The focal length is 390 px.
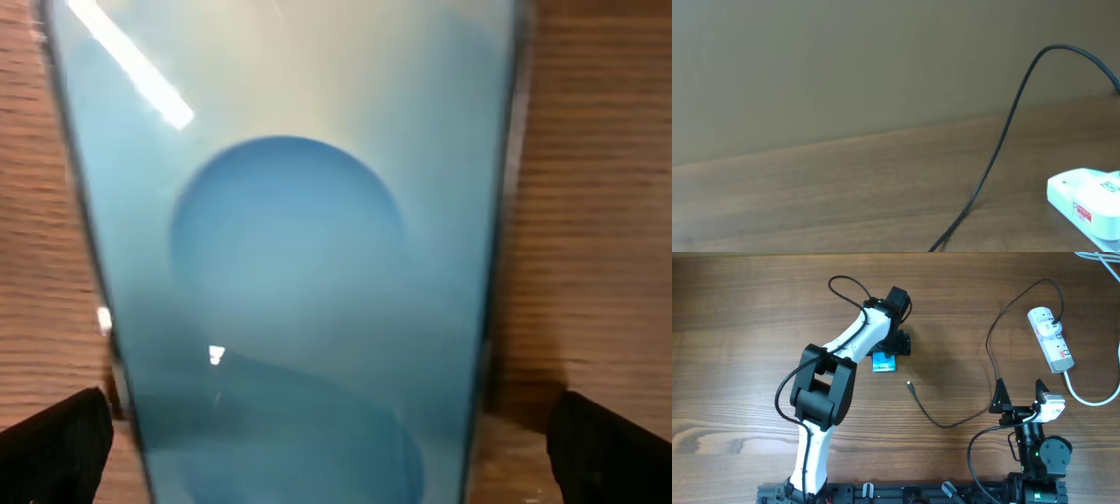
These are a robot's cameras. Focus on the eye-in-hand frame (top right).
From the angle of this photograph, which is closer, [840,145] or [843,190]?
[843,190]

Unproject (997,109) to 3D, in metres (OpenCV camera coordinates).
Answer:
(0.159, -0.025, 0.619)

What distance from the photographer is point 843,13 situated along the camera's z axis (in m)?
0.57

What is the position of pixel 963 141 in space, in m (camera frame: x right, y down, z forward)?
(0.094, 0.022, 0.549)

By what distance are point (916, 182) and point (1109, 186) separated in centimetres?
21.6

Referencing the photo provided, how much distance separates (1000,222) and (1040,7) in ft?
1.10

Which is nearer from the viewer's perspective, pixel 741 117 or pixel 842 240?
pixel 842 240

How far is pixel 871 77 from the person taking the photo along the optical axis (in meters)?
0.60

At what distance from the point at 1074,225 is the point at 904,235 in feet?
0.52

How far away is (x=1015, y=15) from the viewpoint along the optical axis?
565 millimetres

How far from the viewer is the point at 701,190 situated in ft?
1.84

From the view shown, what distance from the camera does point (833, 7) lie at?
1.853 feet

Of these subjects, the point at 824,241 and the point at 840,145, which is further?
the point at 840,145

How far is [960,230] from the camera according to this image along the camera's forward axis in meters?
0.38

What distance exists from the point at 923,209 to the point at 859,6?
30.9 centimetres

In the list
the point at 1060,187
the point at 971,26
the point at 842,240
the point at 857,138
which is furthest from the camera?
the point at 857,138

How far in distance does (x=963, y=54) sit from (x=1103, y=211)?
345 millimetres

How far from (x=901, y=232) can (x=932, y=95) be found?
276 mm

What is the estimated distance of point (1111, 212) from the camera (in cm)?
29.0

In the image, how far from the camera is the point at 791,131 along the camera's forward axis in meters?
0.64

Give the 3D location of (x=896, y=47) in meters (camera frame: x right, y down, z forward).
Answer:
(0.001, -0.116, 0.585)

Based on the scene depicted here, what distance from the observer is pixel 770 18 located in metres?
0.57

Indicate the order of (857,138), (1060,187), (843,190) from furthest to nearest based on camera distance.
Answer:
(857,138)
(843,190)
(1060,187)
